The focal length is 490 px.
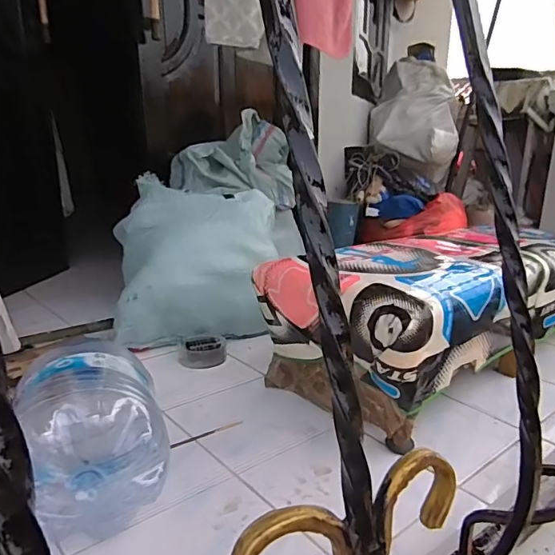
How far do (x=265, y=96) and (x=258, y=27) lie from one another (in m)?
1.253

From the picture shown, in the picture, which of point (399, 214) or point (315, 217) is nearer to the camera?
point (315, 217)

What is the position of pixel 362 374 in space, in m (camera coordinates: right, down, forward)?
(0.178, 0.204, 0.974)

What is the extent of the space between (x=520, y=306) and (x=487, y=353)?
0.910 meters

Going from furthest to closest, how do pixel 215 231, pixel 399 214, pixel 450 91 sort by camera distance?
pixel 450 91
pixel 399 214
pixel 215 231

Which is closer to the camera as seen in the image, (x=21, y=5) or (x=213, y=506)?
(x=213, y=506)

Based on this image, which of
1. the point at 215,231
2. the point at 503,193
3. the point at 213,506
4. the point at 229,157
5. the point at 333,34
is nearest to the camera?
the point at 503,193

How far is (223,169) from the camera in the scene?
1840 millimetres

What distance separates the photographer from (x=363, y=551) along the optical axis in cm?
20.3

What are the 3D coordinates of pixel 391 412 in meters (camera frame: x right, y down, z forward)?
(0.236, 0.279, 0.955)

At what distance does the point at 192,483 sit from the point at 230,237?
0.819 m

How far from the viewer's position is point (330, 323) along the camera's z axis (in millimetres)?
202

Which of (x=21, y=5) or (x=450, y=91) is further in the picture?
(x=450, y=91)

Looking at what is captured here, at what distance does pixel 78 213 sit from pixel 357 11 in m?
1.592

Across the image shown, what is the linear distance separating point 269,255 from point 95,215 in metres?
1.107

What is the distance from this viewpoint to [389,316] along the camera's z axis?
2.834ft

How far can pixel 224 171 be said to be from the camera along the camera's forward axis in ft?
6.021

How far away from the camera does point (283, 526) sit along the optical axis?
0.592ft

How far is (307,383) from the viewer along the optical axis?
1159 millimetres

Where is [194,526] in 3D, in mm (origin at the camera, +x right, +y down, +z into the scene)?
(-133, 411, 780)

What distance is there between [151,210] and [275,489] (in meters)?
0.919

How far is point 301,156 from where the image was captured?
206mm

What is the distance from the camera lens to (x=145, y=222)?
148.2 centimetres
